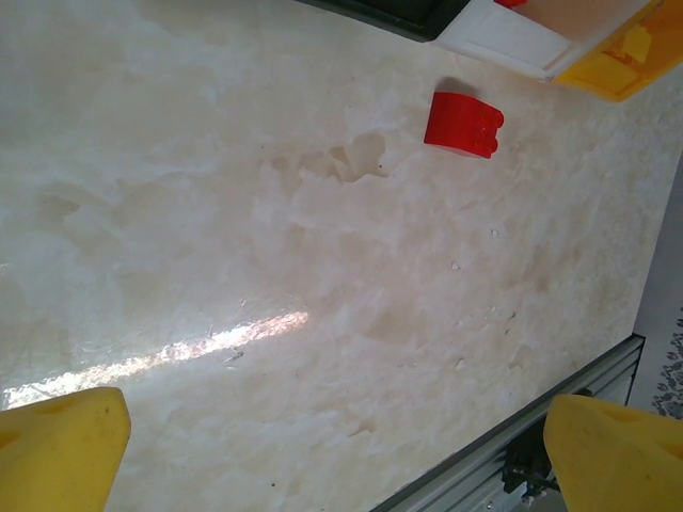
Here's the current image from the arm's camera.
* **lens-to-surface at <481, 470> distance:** 0.451 metres
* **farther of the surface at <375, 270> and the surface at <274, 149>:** The surface at <375, 270>
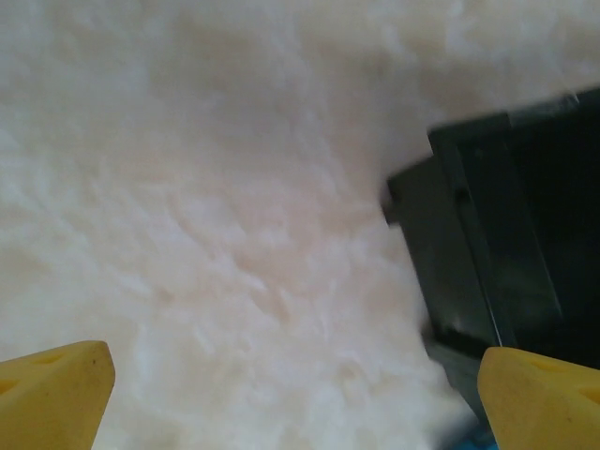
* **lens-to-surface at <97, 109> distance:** 0.221 metres
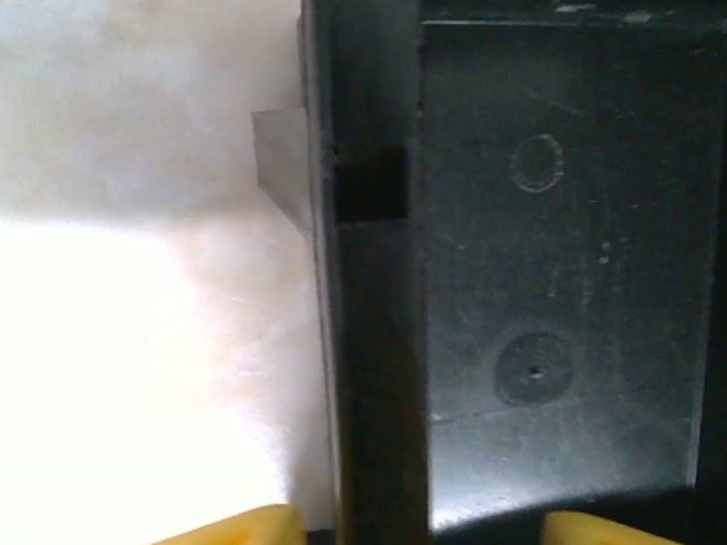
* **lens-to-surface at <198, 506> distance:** 0.149 metres
